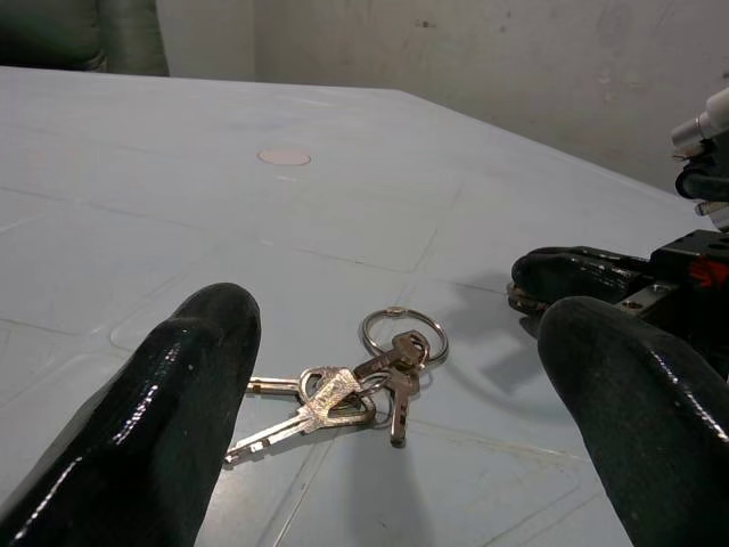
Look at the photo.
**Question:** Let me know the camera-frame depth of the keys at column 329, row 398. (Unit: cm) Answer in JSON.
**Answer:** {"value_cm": 17.8}

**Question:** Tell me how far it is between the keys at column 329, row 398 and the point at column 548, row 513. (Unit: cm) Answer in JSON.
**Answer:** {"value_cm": 8.6}

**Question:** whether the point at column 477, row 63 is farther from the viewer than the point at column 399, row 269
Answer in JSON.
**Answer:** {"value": true}

